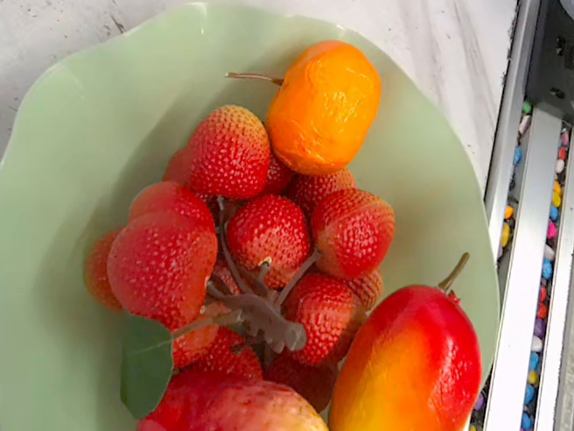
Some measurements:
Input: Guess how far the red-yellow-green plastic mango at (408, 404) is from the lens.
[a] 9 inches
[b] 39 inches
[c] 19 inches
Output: [a] 9 inches
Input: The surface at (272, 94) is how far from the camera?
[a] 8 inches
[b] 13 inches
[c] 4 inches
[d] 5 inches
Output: [b] 13 inches
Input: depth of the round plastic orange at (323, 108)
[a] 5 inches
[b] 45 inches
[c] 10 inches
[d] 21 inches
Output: [c] 10 inches
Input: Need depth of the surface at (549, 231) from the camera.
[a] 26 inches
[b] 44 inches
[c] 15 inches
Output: [c] 15 inches
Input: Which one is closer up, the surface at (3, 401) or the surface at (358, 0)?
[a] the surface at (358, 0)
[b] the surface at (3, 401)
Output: [b] the surface at (3, 401)
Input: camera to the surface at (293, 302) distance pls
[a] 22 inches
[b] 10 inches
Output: [b] 10 inches
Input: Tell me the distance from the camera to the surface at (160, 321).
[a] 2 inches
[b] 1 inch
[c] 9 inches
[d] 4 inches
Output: [c] 9 inches
